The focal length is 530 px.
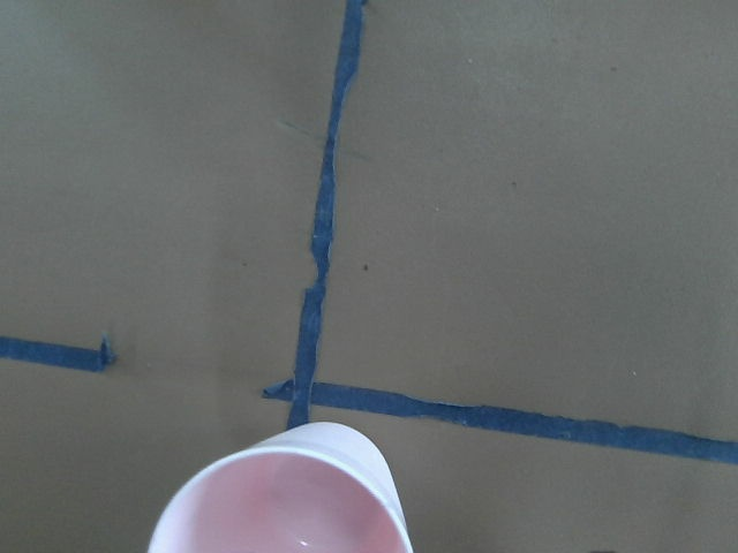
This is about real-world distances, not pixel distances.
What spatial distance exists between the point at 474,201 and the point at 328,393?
101mm

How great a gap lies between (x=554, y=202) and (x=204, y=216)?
0.147 m

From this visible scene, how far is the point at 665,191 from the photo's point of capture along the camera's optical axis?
0.709ft

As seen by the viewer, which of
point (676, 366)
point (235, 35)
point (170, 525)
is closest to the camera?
point (170, 525)

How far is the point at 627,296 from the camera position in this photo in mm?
215

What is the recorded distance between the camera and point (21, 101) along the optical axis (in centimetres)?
24.0

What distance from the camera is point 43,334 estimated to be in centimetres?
23.2

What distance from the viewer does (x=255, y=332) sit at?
225mm

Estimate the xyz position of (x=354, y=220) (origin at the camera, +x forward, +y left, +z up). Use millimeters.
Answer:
(225, 7, 23)

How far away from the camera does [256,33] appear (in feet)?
0.766

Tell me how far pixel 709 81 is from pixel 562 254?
93 millimetres

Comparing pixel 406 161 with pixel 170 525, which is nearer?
pixel 170 525

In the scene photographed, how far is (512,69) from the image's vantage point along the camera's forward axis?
0.224 meters

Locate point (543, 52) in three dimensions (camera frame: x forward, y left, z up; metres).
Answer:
(0.223, -0.073, 0.093)

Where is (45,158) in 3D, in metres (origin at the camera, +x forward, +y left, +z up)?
(0.237, 0.145, 0.052)

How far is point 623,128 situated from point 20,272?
10.46 inches

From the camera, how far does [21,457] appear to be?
23.0cm

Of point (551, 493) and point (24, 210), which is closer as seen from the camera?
point (551, 493)

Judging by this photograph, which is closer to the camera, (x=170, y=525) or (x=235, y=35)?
(x=170, y=525)

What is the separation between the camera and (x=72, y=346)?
23.1cm

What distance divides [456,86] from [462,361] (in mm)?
115

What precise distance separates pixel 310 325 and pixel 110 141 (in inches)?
4.77

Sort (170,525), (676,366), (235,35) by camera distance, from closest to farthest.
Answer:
(170,525)
(676,366)
(235,35)
